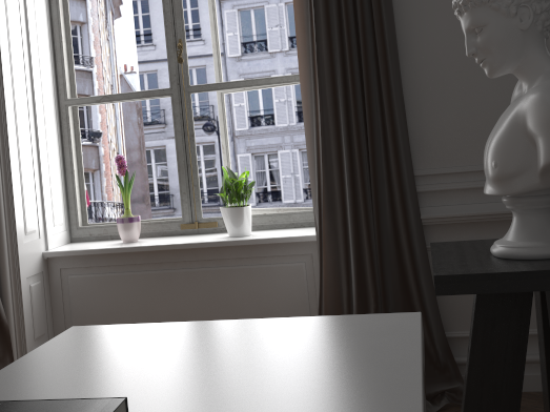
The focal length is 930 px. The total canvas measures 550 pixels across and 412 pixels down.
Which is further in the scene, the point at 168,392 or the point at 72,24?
the point at 72,24

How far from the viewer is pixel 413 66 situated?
4202 mm

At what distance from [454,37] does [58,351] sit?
8.58 ft

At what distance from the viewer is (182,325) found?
7.79 ft

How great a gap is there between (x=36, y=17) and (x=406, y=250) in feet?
7.72

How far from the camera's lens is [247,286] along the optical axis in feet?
15.6

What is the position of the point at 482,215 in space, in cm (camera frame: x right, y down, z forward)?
(89, 4, 418)

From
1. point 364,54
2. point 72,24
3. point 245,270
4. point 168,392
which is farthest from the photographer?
point 72,24

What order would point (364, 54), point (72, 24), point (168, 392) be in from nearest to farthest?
point (168, 392) < point (364, 54) < point (72, 24)

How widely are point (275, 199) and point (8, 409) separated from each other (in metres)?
6.65

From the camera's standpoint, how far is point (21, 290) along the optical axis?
4.58 m

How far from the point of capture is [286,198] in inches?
313

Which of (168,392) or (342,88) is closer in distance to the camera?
(168,392)

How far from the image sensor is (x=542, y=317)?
3276 millimetres

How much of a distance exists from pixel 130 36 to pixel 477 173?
4456 millimetres

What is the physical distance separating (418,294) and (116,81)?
14.7 feet

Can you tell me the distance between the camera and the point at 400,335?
209 centimetres

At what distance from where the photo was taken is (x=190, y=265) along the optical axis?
4803mm

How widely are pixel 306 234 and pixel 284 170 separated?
3287 mm

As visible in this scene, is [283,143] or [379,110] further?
[283,143]

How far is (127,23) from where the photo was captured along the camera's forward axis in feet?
25.9

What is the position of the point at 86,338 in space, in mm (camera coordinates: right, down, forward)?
(-463, 327, 2292)

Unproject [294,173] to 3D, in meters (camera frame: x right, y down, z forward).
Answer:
(0.16, -0.27, 7.91)
